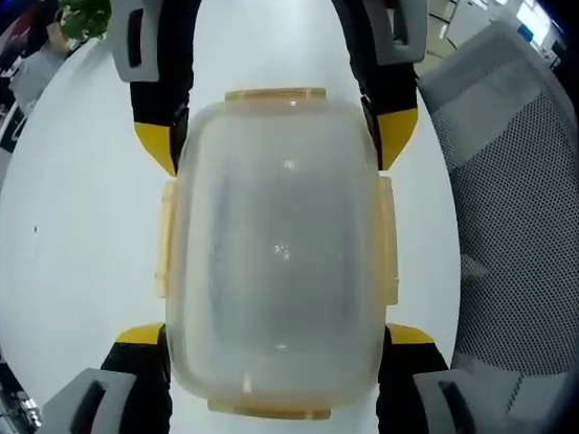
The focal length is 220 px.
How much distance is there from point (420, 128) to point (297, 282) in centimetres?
20.0

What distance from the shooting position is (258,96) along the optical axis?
15.5 cm

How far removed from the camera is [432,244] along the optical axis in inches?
6.48

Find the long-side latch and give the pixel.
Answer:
(385, 242)

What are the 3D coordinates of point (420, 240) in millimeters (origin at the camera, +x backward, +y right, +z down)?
(-166, 112, 19)

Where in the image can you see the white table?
(71, 231)

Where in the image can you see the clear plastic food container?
(276, 252)

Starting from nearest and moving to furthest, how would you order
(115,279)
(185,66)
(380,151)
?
(185,66), (380,151), (115,279)

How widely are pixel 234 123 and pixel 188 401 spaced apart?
24.7 cm

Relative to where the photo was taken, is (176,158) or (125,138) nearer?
(176,158)

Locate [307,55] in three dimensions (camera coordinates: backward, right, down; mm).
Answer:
(-225, 24, -202)

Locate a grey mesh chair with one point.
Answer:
(521, 178)

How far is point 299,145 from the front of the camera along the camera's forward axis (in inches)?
6.37

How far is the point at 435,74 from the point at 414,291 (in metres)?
0.250

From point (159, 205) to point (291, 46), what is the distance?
25.4 centimetres

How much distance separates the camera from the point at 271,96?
0.155m

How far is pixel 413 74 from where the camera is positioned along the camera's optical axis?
7.9 centimetres

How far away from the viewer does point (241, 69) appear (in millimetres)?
222

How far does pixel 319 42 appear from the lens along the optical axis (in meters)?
0.233

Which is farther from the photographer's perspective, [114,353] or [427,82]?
[427,82]

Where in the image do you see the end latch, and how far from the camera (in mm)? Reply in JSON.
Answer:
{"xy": [276, 96], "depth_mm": 156}

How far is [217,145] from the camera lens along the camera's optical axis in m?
0.154
